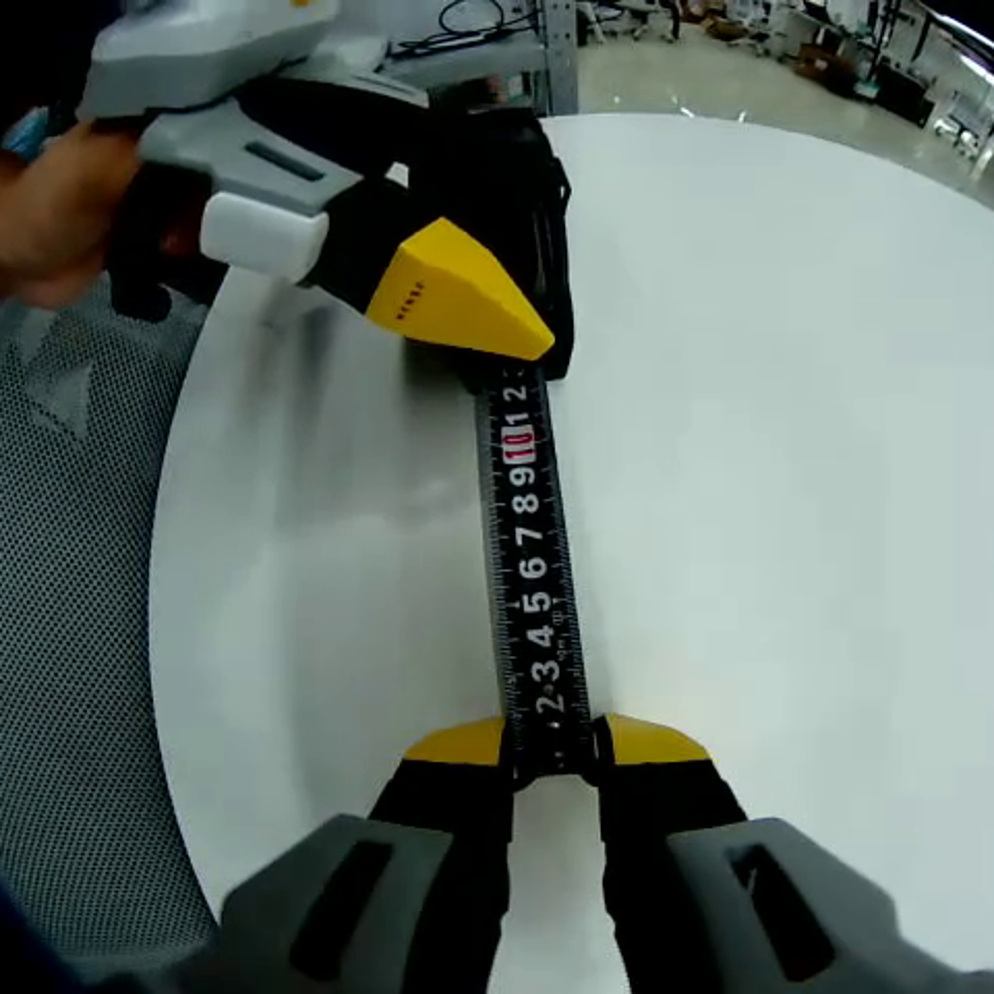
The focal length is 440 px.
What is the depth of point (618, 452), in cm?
14.7
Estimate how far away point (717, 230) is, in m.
0.179
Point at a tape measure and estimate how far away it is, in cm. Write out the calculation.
Position in the image: (535, 611)
Opposite edges: (489, 579), (569, 568)
Span in pixels = √((569 − 489)² + (579 − 568)²) = 81 px
True span ≈ 2.2 cm
Distance = focal length × true span / span in pixels = 440 × 2.2 / 81 = 12.0 cm
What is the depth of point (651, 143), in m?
0.208
